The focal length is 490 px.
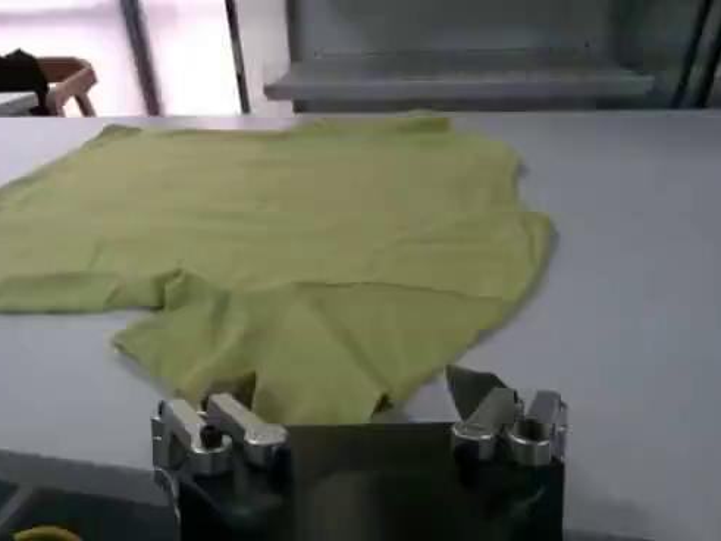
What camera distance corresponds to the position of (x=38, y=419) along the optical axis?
0.218 meters

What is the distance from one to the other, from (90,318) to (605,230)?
35.6cm

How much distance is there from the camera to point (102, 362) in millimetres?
252

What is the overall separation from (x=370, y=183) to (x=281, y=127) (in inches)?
9.92

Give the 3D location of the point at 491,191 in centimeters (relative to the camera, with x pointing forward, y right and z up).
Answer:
(42.4, 11.2, 6.8)

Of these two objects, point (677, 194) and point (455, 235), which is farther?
point (677, 194)

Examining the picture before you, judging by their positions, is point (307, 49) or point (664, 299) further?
point (307, 49)

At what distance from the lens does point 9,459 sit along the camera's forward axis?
206 millimetres

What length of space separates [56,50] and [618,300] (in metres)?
2.320

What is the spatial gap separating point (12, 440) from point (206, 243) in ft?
0.613

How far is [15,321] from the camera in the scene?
0.938 feet

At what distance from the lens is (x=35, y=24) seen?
1.878 m

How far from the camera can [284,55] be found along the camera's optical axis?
1.634 meters

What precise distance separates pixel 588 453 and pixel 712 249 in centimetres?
21.7

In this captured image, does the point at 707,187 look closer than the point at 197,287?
No

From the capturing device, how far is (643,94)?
3.694 ft

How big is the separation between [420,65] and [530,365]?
1230mm

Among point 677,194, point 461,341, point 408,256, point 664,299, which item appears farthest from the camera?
point 677,194

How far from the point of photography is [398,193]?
16.98 inches

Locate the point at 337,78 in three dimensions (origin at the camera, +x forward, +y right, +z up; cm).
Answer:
(124.5, -6.1, 48.7)

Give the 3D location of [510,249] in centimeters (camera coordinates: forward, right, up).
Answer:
(33.4, 10.1, 1.4)

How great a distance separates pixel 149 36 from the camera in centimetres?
180.9

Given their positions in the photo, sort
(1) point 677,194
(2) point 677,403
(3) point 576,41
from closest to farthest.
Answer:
(2) point 677,403, (1) point 677,194, (3) point 576,41
